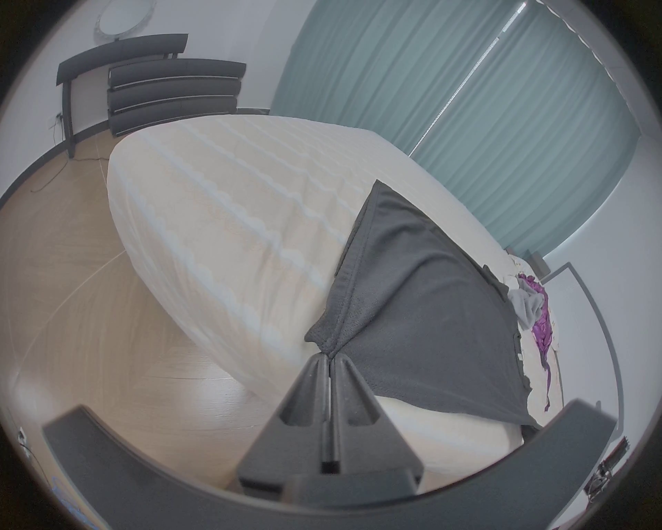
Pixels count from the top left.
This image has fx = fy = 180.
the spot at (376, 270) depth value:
21.4 cm
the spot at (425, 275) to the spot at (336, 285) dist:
17.0 cm
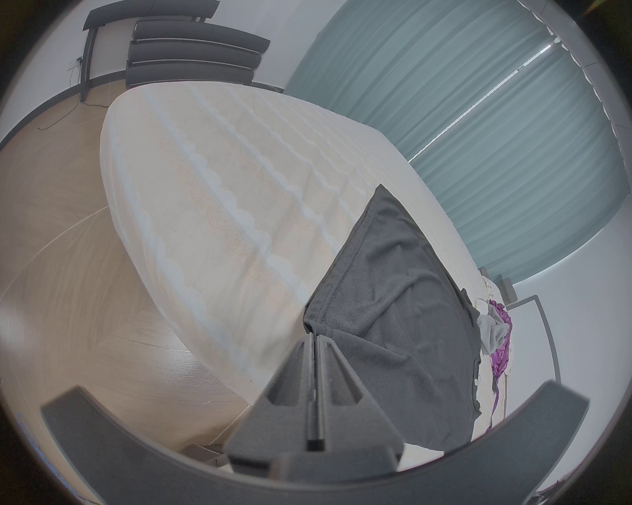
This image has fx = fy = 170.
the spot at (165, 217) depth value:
11.3 cm
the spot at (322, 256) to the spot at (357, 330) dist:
8.3 cm
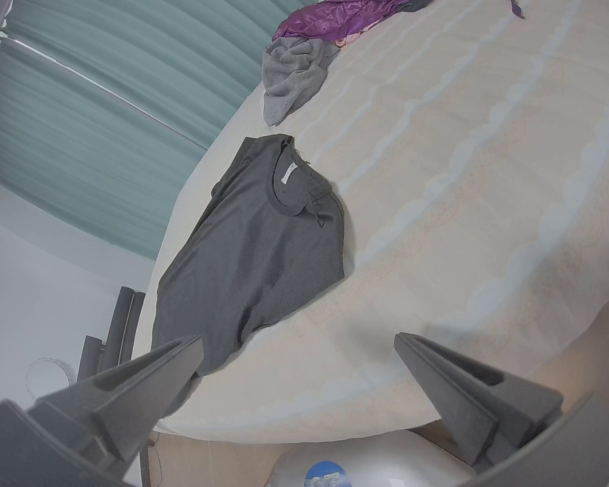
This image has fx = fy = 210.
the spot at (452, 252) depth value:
11.3 cm
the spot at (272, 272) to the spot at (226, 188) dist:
29.6 cm
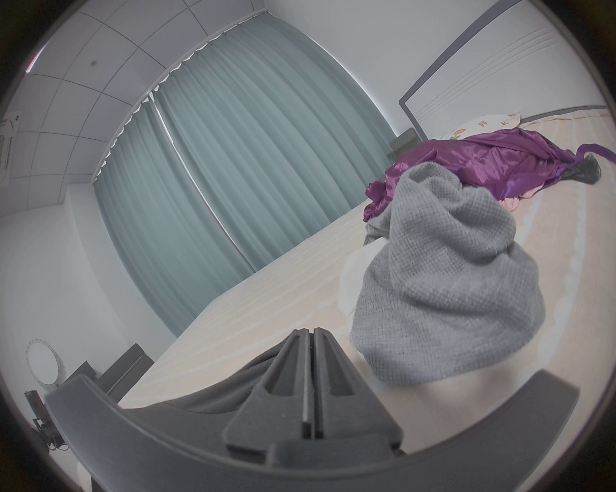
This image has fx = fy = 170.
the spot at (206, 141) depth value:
118.0 cm
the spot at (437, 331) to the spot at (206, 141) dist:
176.8 cm
